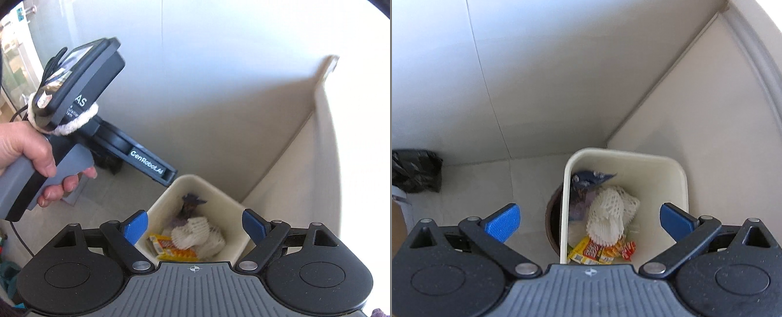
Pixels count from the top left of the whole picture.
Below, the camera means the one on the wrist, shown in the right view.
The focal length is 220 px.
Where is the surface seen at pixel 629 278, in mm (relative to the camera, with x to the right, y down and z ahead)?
(13, 37, 59)

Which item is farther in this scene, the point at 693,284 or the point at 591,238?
the point at 591,238

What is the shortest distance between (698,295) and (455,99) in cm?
40.7

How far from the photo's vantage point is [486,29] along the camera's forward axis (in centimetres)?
20.4

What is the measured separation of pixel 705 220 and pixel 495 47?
288 millimetres

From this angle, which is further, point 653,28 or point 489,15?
point 653,28

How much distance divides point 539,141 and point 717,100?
48.7 centimetres

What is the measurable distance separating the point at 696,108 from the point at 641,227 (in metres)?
0.292

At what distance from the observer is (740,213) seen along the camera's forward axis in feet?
0.840

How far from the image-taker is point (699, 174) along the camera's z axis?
0.344 metres

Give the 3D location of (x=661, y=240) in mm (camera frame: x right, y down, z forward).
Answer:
(154, 171, 407)

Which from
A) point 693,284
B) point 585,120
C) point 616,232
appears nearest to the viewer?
point 693,284

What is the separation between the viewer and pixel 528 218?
0.738 metres

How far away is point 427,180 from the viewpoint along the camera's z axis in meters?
0.574

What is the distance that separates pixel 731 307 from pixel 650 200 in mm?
421

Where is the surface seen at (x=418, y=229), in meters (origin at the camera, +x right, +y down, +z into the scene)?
(-0.077, 0.033, 0.073)

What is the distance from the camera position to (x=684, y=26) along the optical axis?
0.251 meters

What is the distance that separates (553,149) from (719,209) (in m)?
0.559

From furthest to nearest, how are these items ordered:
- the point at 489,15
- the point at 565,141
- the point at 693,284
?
1. the point at 565,141
2. the point at 489,15
3. the point at 693,284

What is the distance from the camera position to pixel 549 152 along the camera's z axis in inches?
30.61

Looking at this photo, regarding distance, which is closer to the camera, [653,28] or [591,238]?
[653,28]

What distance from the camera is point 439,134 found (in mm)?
429

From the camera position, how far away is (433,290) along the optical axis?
4.3 centimetres
